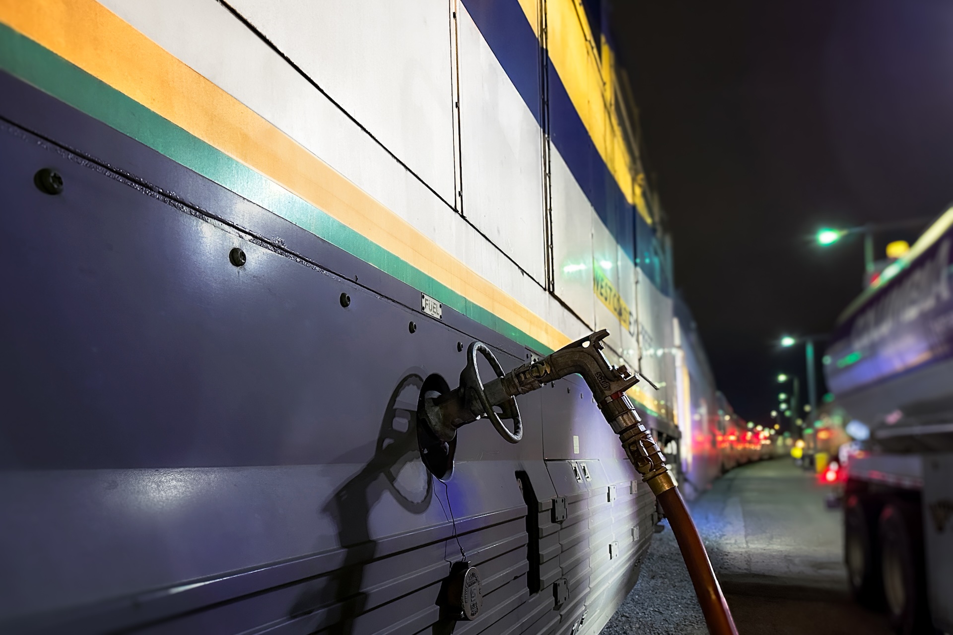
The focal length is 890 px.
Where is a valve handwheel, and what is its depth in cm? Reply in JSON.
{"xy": [481, 396], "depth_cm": 211.6}
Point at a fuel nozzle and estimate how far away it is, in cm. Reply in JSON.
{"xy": [604, 397], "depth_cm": 235.0}
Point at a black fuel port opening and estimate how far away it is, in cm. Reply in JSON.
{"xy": [427, 437], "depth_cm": 232.5}
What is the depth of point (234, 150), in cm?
170.3
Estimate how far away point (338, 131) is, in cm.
199.0
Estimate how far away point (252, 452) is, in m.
1.66
